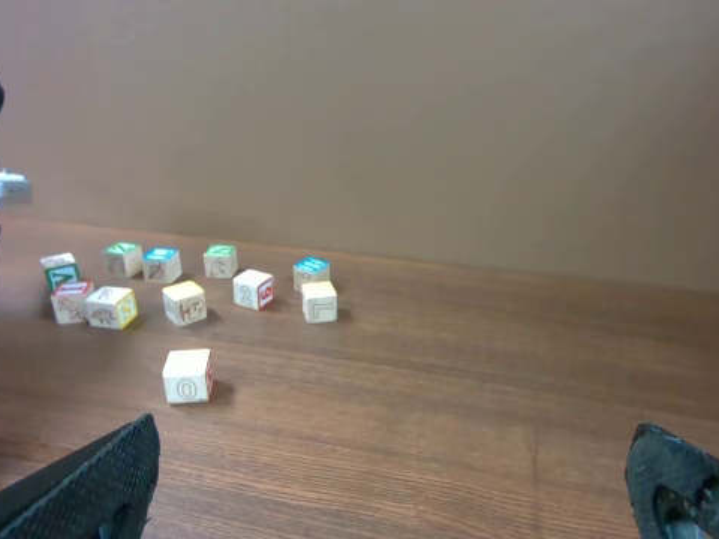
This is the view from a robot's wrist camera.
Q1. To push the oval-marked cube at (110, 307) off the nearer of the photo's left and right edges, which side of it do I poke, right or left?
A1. Right.

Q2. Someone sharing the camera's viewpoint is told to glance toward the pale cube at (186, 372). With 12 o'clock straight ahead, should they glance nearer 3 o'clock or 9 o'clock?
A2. 9 o'clock.

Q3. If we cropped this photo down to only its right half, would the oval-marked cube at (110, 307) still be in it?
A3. No.

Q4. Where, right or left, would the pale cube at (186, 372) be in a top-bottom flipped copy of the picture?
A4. Left.

